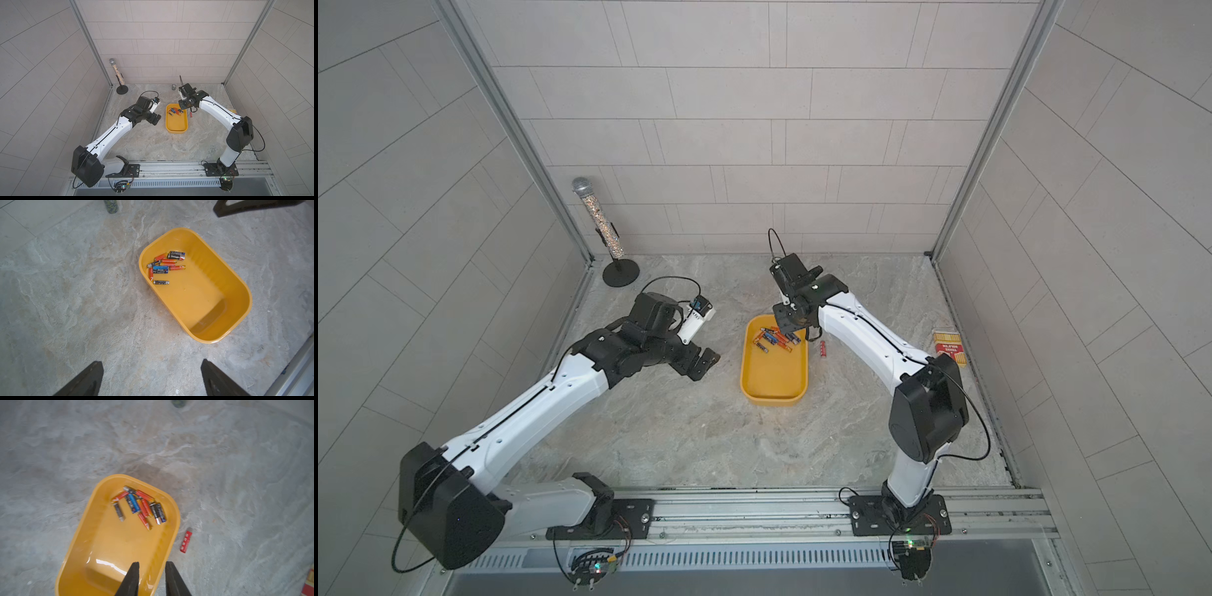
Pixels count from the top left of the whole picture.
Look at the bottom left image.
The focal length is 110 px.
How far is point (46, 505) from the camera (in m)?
0.26
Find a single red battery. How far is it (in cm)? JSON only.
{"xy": [186, 542], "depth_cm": 25.6}
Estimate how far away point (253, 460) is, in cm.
28.0
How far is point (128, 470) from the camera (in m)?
0.27
